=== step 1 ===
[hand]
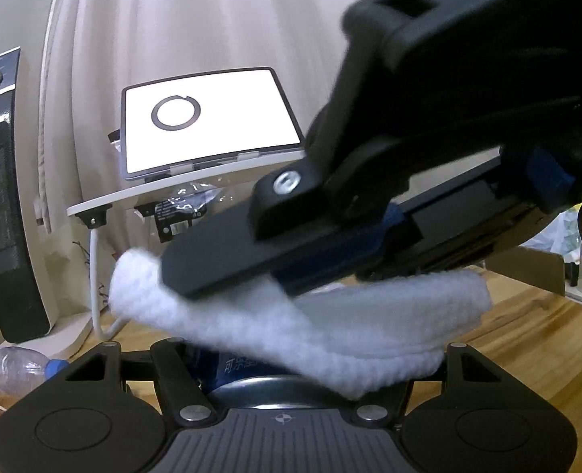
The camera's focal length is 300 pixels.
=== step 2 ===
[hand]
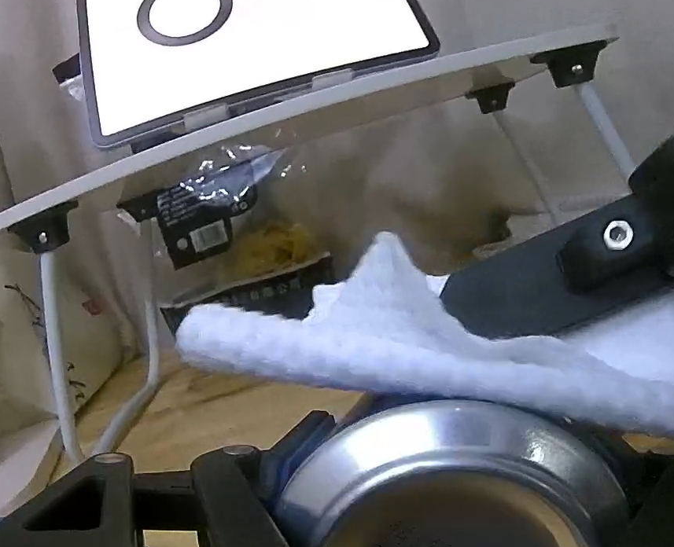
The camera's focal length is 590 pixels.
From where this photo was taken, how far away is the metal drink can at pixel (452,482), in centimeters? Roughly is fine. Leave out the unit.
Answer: 9
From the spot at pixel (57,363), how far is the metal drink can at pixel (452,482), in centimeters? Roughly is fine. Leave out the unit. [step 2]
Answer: 37
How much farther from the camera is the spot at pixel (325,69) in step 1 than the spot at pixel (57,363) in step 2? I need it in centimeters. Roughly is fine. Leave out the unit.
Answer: 30
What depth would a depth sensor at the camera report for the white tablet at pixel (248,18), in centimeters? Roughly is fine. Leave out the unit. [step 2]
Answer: 38
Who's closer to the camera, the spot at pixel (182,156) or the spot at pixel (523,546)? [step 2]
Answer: spot at pixel (523,546)
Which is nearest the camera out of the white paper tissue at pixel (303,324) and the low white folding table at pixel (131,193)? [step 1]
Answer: white paper tissue
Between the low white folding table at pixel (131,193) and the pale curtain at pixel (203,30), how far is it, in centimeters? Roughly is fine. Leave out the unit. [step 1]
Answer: 59
